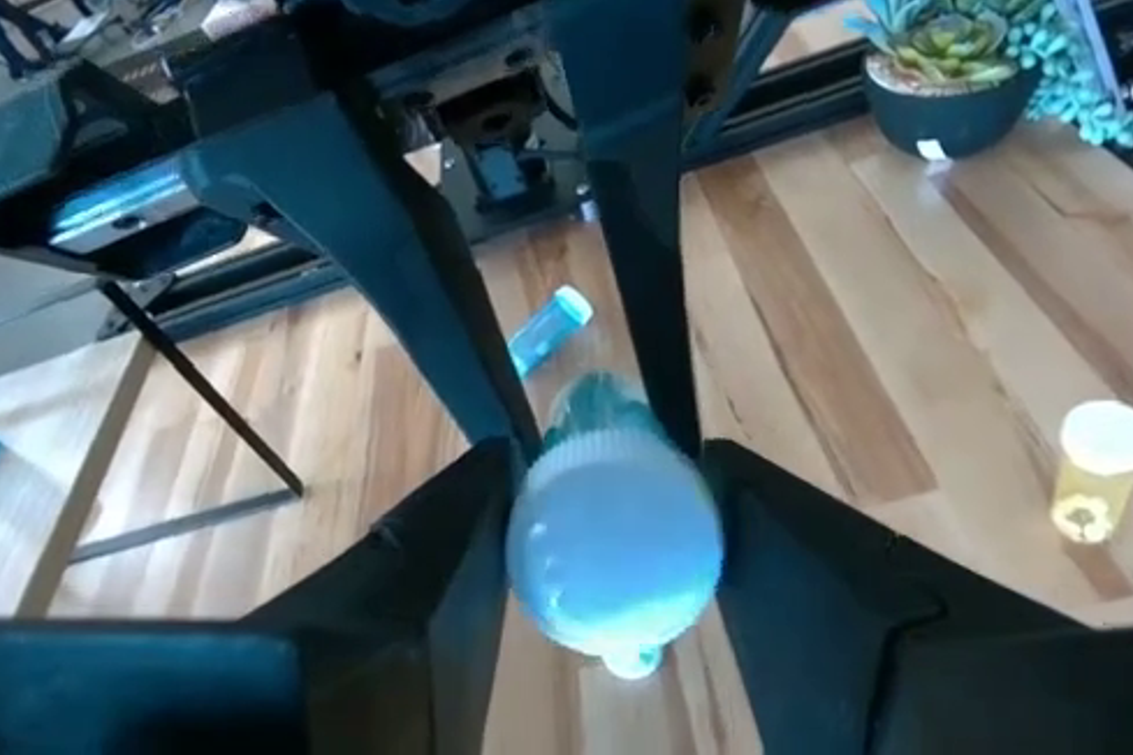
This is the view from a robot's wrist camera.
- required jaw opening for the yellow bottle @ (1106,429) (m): 0.026
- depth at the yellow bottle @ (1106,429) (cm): 26.3
